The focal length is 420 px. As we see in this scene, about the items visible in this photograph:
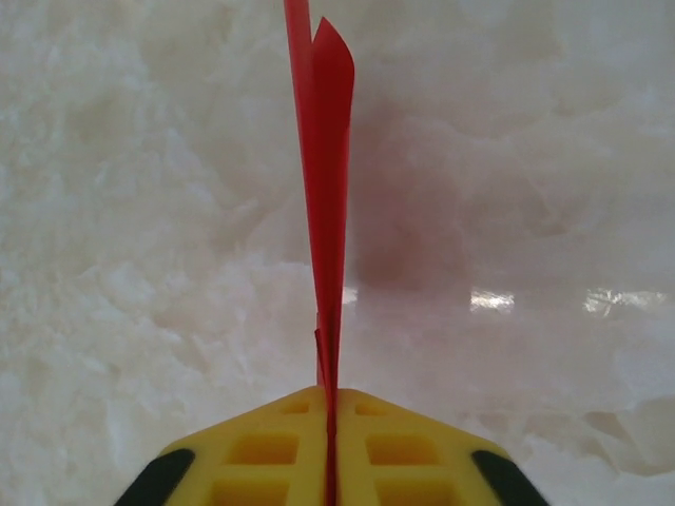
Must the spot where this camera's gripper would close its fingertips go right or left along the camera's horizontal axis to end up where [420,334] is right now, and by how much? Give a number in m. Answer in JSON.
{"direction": "right", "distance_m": 0.037}

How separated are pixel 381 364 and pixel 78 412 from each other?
21.9 cm

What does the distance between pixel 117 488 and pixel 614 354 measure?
281 millimetres

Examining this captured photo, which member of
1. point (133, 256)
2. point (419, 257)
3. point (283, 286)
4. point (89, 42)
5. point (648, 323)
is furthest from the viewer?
point (89, 42)

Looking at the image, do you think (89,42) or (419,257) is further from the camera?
(89,42)

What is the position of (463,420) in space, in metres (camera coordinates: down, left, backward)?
(0.066, -0.054, -0.167)

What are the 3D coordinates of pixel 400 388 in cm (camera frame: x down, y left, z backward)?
(5.7, -3.0, -17.9)

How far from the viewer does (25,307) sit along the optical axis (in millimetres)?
304

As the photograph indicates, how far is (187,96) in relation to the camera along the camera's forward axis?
0.238 meters

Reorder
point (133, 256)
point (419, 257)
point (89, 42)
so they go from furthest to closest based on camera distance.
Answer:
point (89, 42) → point (133, 256) → point (419, 257)

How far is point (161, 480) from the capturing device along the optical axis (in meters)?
0.057

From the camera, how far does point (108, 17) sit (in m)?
0.271

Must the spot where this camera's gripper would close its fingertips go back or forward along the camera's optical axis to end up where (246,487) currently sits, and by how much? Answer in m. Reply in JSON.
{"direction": "back", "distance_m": 0.035}

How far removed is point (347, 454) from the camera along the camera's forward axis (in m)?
0.064

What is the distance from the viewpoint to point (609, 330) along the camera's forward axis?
0.146 m

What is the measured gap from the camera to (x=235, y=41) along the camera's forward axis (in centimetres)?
22.3

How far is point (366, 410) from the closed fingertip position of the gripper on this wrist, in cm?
1.5

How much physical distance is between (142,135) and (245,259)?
0.110 m

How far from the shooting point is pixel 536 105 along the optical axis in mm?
158

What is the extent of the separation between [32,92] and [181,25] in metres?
0.152

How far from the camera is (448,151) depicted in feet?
0.565

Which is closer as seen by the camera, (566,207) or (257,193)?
(566,207)

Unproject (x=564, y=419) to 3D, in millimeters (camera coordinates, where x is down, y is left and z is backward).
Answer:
(60, -86, -151)

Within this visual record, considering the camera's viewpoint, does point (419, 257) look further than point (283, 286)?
No

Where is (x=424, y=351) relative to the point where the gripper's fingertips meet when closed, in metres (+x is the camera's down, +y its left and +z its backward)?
(0.006, -0.039, -0.081)
